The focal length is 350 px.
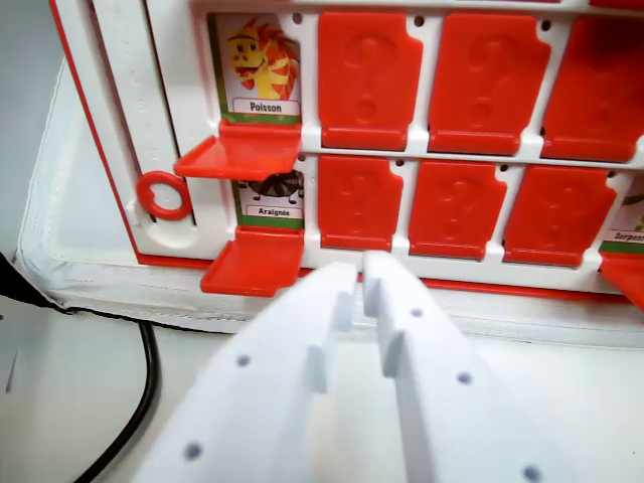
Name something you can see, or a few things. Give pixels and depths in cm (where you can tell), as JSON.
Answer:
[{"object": "white padded mat", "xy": [60, 252], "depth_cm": 15.6}, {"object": "black cable", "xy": [151, 371]}, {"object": "white game board", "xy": [181, 91], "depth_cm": 10.3}, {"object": "red ring", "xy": [144, 196]}]

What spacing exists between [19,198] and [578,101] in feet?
0.716

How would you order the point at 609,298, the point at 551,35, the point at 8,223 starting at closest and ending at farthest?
the point at 551,35 → the point at 609,298 → the point at 8,223

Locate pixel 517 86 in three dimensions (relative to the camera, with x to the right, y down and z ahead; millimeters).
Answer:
(52, -38, 94)

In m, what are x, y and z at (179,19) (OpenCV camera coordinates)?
(-0.038, -0.055, 0.093)

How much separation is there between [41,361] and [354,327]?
141 mm

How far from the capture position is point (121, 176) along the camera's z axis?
120 mm

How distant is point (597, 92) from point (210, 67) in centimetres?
10.6

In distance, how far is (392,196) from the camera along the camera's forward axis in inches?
4.51

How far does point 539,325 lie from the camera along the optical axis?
0.134 m

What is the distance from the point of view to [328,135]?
0.105 meters

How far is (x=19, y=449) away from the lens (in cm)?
14.7

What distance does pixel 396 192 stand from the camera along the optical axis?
114 mm

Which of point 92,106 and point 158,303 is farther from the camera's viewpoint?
point 158,303

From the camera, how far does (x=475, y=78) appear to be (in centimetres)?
9.4

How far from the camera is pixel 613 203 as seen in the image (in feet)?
0.354

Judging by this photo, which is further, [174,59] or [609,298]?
[609,298]

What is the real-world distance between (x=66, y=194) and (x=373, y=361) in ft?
0.520
